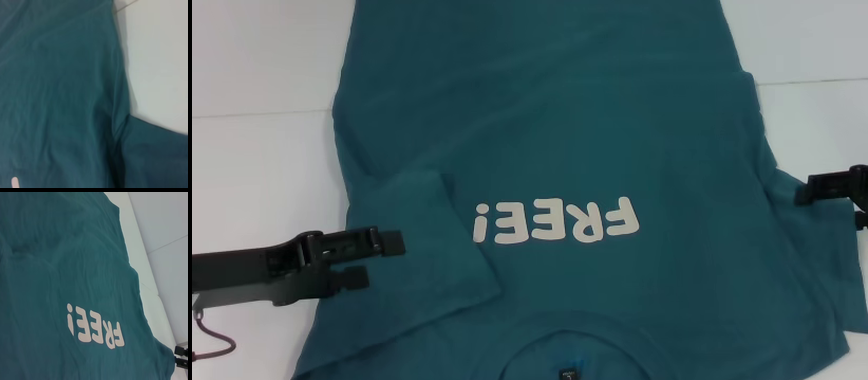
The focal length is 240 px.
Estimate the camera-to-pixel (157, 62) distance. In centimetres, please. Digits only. 26.6
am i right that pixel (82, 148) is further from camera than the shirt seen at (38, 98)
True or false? False
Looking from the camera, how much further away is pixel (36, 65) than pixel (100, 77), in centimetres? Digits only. 7.2
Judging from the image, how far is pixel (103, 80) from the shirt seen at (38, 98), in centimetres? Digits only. 10.7
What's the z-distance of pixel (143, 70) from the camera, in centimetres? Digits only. 27.1
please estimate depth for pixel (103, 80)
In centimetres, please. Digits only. 29.5
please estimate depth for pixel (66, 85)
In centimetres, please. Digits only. 32.4
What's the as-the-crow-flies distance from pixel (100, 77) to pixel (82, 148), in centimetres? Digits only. 9.0
